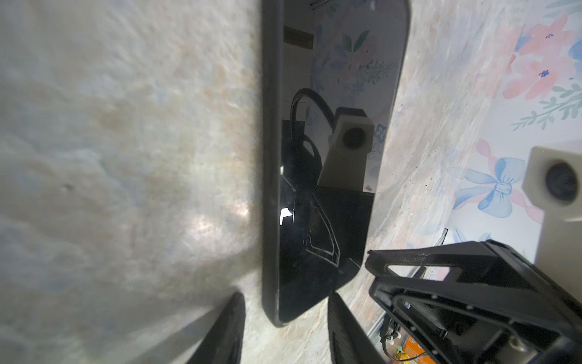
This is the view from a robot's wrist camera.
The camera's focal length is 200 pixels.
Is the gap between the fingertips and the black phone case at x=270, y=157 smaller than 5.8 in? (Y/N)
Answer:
Y
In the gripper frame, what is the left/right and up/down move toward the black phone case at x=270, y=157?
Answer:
left 0.2 in and up 2.4 in
